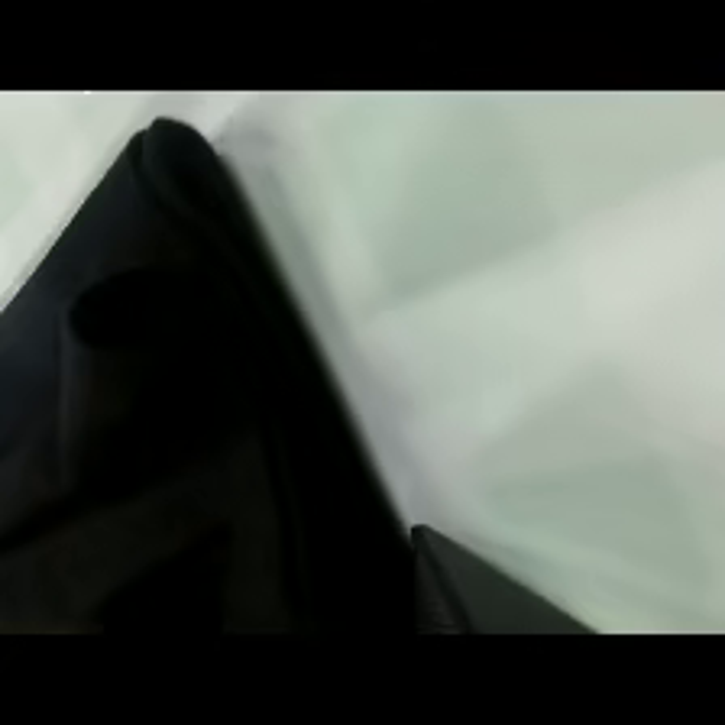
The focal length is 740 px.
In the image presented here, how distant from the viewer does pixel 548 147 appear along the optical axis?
0.134 m

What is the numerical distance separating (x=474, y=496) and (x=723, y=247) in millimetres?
79

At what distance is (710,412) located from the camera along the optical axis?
13.2cm

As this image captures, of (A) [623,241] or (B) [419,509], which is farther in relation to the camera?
(B) [419,509]

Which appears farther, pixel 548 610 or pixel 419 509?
pixel 419 509

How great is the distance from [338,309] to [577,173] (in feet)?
0.226

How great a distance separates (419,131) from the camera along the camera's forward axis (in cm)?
15.1

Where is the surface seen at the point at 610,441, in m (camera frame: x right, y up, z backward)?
(0.059, -0.008, -0.147)

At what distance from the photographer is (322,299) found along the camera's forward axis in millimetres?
188

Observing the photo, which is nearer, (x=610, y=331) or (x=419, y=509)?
(x=610, y=331)

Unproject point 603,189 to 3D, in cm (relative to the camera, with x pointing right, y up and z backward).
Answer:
(5.1, 3.8, -13.0)

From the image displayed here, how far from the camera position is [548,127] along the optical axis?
0.437 ft

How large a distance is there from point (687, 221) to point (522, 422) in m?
0.053

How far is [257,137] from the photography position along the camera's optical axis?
182mm

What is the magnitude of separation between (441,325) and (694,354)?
0.053 metres

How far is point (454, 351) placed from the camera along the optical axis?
0.166 m

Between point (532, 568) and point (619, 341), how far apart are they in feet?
0.198

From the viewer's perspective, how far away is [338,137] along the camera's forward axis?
0.166 meters

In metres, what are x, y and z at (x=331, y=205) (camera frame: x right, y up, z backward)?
(0.004, 0.046, -0.175)

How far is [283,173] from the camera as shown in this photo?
0.593ft

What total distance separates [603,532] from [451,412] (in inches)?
1.64
